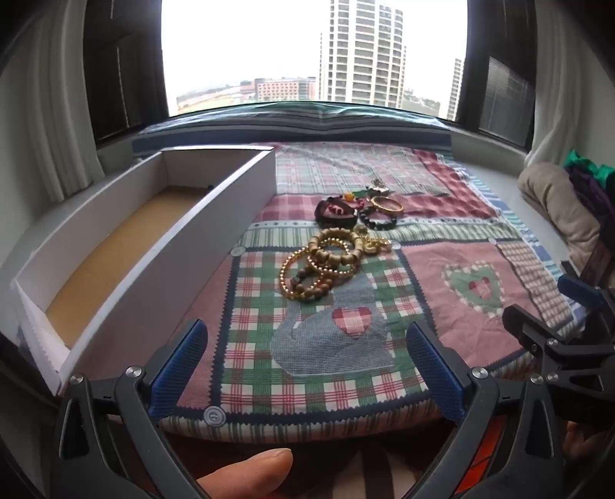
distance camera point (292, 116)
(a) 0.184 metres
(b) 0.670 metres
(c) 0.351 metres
b
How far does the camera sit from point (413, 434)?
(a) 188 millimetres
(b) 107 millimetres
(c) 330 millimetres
a
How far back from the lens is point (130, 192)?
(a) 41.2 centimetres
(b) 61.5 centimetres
a
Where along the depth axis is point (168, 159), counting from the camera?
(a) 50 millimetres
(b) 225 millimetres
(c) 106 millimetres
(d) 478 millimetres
d
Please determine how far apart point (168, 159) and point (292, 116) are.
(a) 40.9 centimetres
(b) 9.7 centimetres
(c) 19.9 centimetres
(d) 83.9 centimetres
a
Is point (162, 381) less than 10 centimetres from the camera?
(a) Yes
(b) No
a
